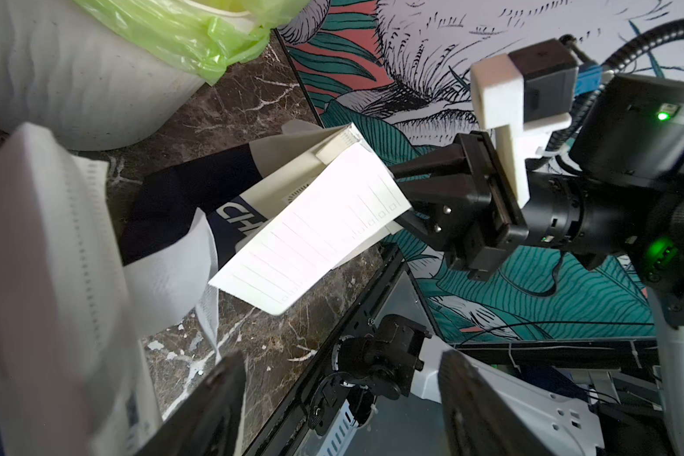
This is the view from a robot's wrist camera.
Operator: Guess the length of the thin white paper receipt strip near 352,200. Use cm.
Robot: around 12 cm
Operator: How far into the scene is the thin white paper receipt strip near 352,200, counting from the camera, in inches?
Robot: around 7 in
